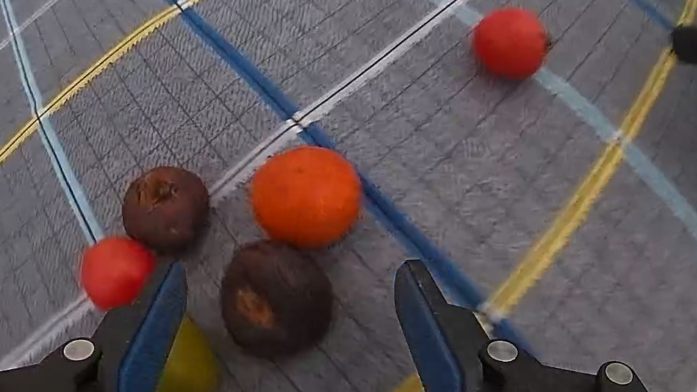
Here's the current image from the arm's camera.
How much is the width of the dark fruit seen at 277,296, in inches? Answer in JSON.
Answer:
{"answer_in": 1.4}
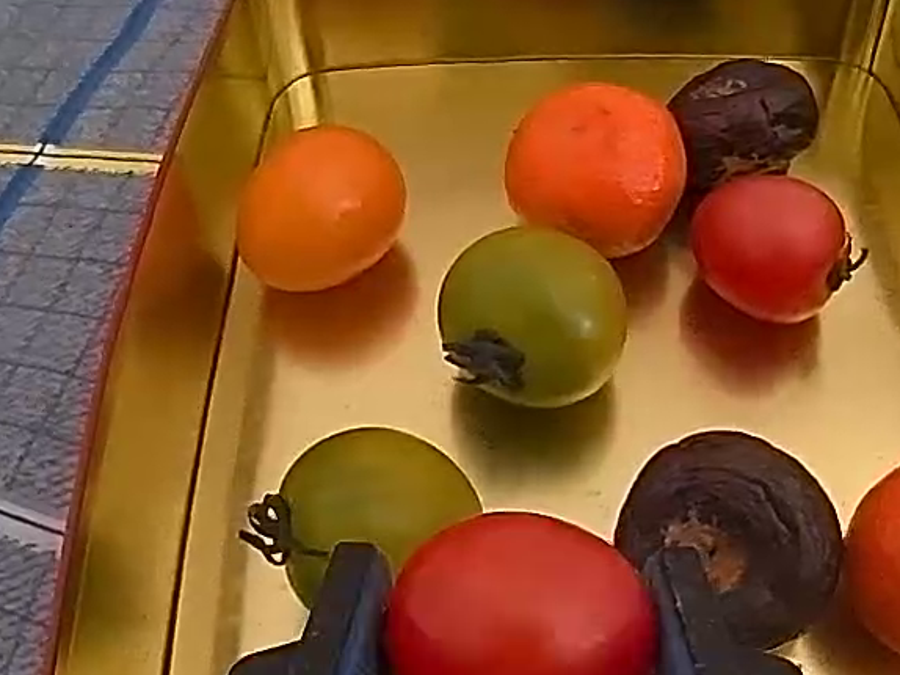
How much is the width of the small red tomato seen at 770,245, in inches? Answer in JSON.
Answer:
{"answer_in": 1.3}
